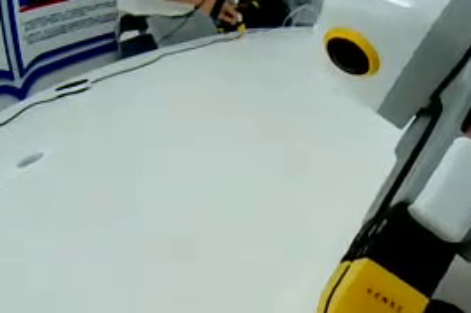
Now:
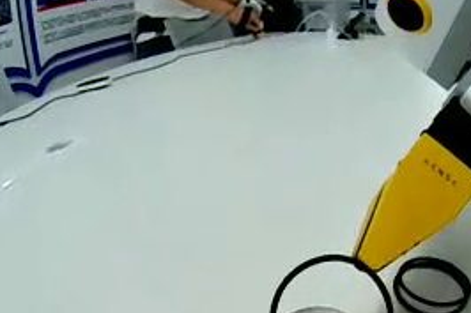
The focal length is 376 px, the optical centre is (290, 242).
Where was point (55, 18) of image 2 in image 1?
[38, 18]
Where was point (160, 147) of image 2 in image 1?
[131, 162]
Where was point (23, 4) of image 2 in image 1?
[5, 5]
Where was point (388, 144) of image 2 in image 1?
[381, 154]
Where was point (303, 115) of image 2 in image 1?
[287, 122]
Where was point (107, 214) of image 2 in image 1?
[70, 246]
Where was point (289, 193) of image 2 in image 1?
[270, 219]
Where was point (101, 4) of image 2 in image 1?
[85, 3]
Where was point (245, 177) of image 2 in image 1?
[221, 199]
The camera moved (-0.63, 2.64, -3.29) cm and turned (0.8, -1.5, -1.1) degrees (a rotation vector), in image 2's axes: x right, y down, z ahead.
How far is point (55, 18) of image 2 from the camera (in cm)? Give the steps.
Same point in image 1: (38, 18)
Lens distortion: too large to triangulate
Depth ≈ 167.5 cm
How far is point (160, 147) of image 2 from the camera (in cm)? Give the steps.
Same point in image 1: (131, 162)
Lens distortion: too large to triangulate
Depth ≈ 39.2 cm
